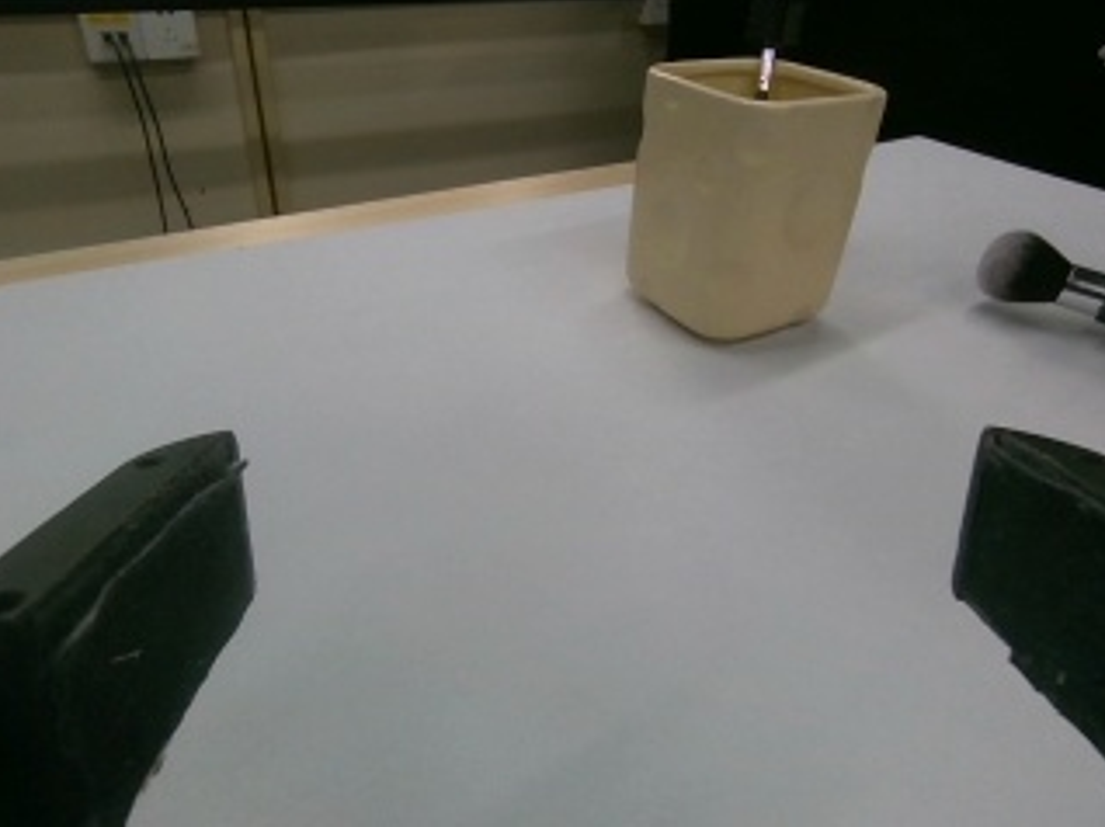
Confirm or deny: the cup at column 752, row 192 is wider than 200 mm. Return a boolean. false
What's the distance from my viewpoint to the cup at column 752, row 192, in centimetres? 30.3 cm
